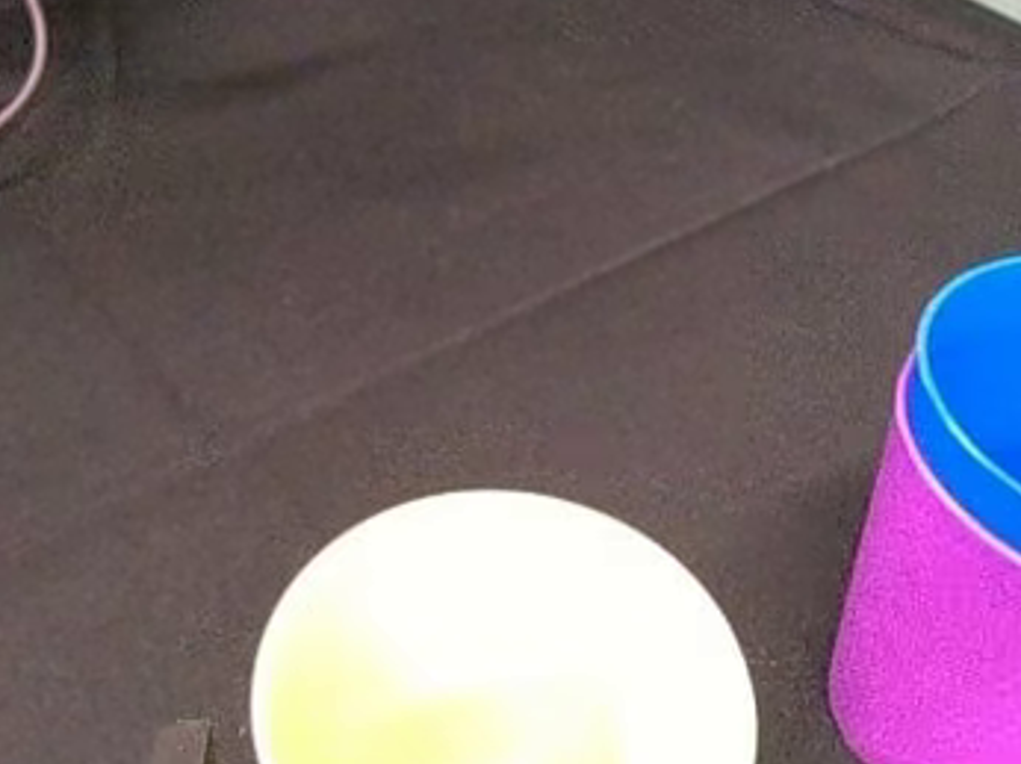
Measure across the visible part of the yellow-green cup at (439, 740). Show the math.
Actual size: about 6.6 cm
Edges: (258, 746), (754, 732)
Size in pixels = sqrt((754 - 258)^2 + (746 - 732)^2) = 496 px
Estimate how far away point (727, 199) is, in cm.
35.6
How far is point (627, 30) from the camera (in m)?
0.429
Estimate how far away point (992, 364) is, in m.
0.199
